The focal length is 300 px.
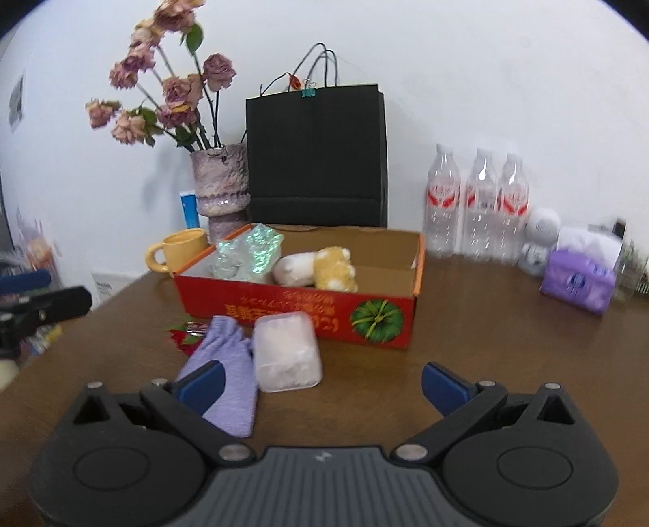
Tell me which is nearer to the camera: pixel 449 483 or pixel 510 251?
pixel 449 483

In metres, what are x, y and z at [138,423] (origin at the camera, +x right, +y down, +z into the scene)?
(-0.057, 0.040, 0.073)

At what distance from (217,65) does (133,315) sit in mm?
455

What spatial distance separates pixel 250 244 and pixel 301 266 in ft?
0.302

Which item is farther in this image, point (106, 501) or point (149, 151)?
point (149, 151)

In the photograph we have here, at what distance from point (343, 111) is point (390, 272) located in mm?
286

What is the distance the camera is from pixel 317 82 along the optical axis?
1.677ft

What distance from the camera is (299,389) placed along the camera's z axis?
28.9cm

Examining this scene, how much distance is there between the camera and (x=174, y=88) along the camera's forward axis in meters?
0.386

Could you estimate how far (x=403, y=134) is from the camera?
20.49 inches

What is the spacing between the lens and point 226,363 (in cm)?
28.3

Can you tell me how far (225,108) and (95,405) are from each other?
720 mm

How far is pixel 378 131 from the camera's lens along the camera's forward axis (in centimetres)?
42.6

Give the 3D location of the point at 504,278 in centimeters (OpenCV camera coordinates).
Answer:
(32.7, -2.5, 48.0)

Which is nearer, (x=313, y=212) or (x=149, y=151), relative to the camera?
(x=313, y=212)

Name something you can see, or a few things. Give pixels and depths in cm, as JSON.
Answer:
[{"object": "brown worktop", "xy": [487, 324], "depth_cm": 36.3}]

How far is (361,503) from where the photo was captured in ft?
0.138

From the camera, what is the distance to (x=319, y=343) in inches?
13.87
